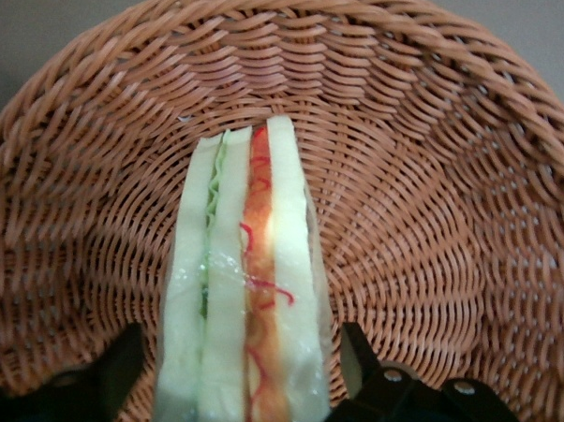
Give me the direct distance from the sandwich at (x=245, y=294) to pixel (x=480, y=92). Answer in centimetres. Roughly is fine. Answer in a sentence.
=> The Euclidean distance from the sandwich at (x=245, y=294) to pixel (x=480, y=92) measures 12 cm.
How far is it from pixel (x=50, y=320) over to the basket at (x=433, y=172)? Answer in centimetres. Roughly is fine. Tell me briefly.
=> From pixel (x=50, y=320) to the basket at (x=433, y=172) it is 21 cm.
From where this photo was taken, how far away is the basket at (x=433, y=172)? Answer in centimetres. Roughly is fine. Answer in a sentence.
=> The basket at (x=433, y=172) has a depth from the camera of 19 cm.
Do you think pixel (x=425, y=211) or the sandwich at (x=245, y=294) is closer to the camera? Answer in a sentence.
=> From the camera's viewpoint, the closer of pixel (x=425, y=211) and the sandwich at (x=245, y=294) is the sandwich at (x=245, y=294).
